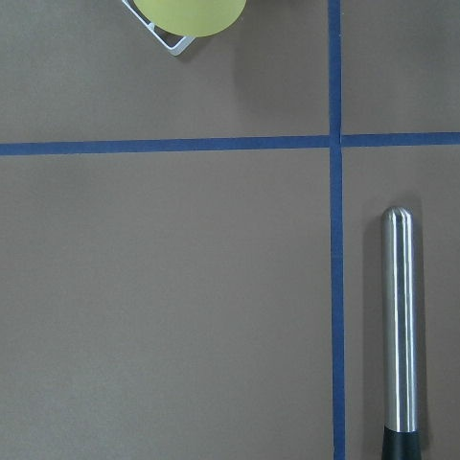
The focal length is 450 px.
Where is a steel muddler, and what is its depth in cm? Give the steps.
Position in the image: (401, 317)
Edge pixels: (383, 333), (417, 333)
Size in pixels = 417 - 383 = 34 px
Physical size: about 2.6 cm
Depth = focal length * physical size / size in pixels = 450 * 2.6 / 34 = 34.4 cm
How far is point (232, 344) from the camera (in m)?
0.371
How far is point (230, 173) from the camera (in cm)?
36.6
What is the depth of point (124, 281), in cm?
37.3
